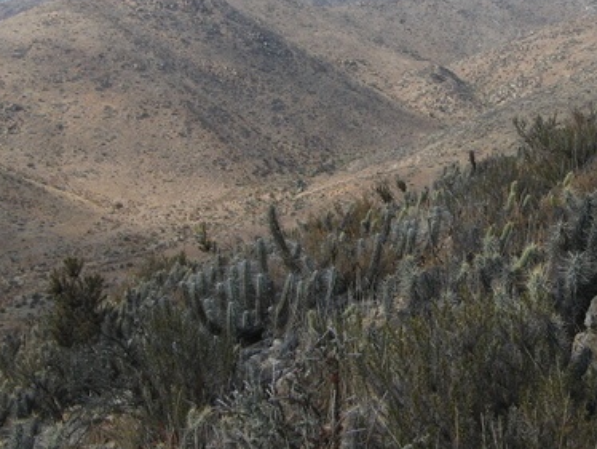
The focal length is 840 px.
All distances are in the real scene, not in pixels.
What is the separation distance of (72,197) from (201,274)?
23.8 metres

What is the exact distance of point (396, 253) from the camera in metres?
9.59

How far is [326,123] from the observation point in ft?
161

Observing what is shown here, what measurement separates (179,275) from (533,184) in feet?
18.0

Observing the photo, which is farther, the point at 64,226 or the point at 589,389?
the point at 64,226

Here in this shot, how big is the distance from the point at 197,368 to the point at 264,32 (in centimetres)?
5396

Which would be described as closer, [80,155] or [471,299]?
[471,299]

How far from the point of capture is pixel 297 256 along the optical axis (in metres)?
10.8

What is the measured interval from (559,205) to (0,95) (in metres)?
40.0

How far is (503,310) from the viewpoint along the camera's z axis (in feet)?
16.1

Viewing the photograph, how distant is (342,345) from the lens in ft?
16.0

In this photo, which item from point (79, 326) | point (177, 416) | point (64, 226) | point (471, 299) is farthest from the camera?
point (64, 226)

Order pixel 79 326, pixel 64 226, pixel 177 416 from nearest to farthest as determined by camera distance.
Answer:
pixel 177 416, pixel 79 326, pixel 64 226

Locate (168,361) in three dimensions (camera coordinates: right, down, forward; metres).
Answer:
(-0.96, 1.02, 6.70)

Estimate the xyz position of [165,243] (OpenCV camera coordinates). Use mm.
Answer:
(-3872, 509, 25850)

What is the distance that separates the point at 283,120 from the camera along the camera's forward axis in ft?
158

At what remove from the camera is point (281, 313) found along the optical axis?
9201 mm

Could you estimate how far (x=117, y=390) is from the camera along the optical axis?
7749 millimetres

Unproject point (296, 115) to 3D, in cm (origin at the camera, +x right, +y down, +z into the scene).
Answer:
(-12, -636, 4908)

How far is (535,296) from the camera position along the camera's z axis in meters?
5.62

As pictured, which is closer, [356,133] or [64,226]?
[64,226]

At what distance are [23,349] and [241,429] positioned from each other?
8.62 meters

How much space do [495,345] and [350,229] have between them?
7.63 meters
